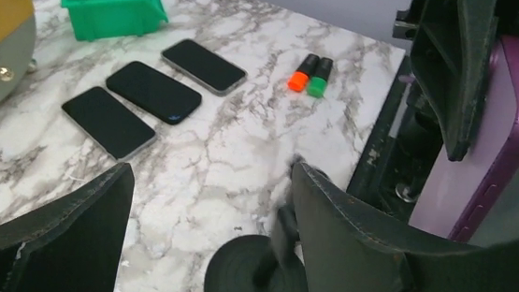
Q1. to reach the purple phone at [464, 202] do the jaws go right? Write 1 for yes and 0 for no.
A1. 1

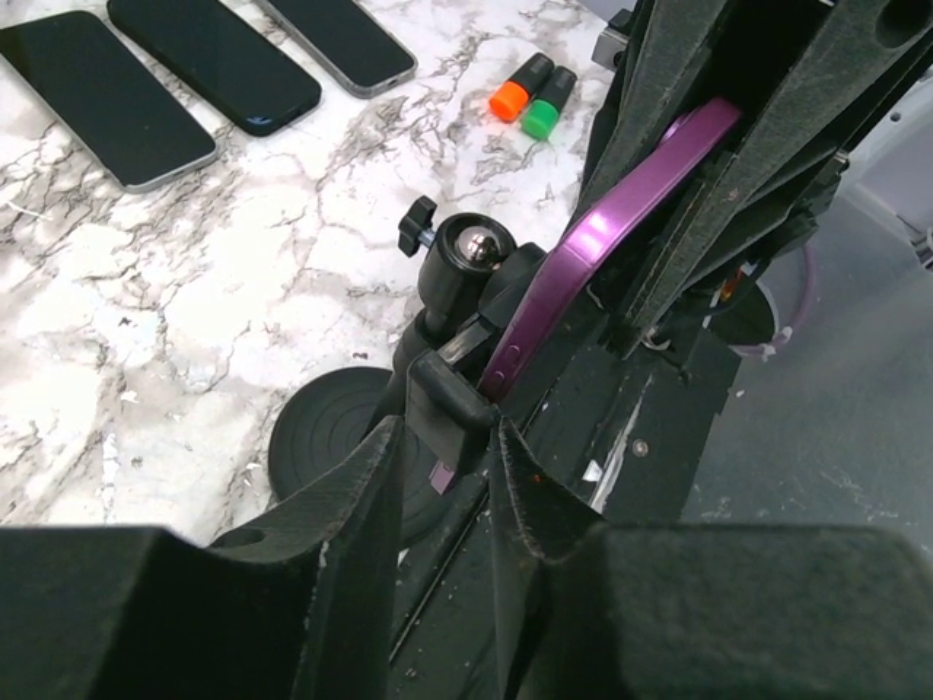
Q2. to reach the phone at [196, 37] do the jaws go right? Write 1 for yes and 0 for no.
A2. 0

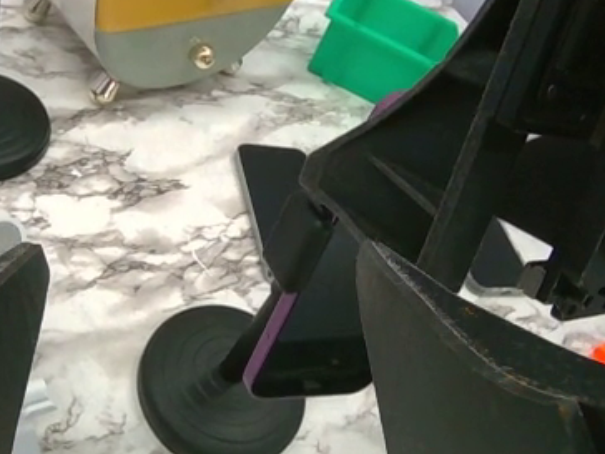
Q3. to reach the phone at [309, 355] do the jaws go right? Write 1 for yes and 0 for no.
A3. 1

